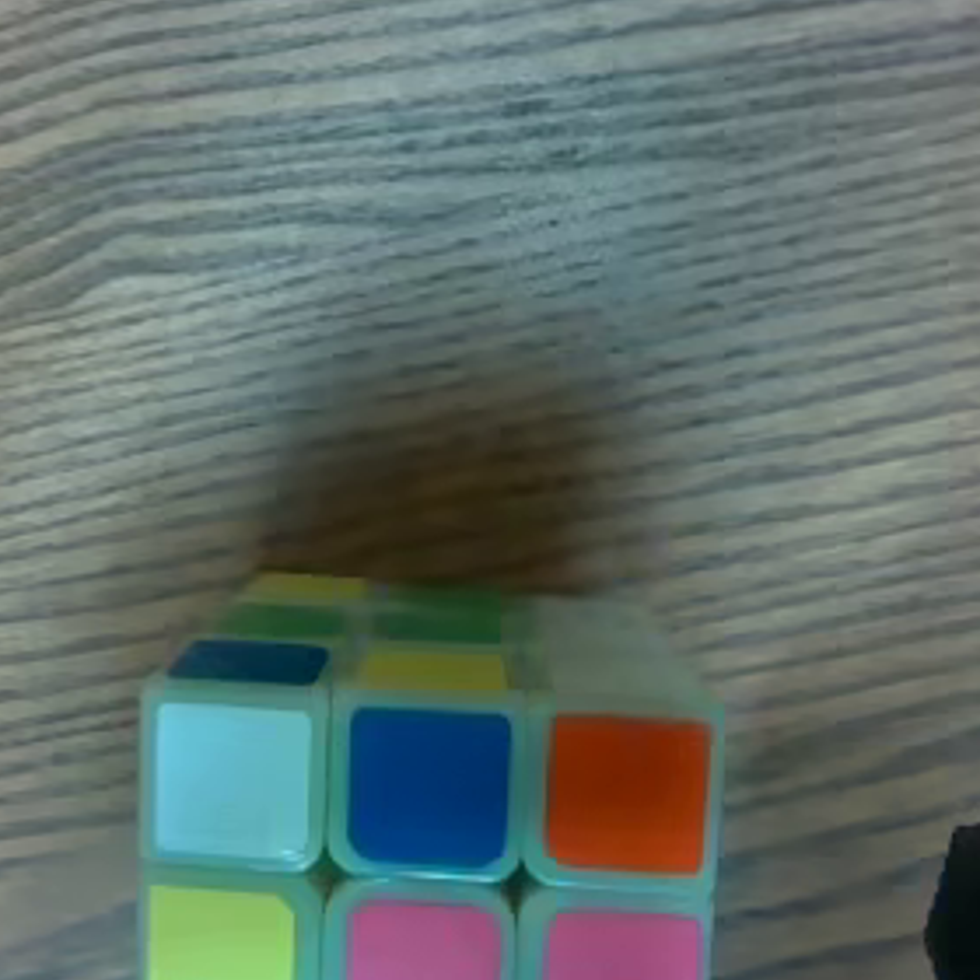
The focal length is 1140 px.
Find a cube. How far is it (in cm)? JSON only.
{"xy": [229, 922], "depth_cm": 11.1}
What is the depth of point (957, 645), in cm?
15.9
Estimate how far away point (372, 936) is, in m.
0.110
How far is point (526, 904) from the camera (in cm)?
10.9
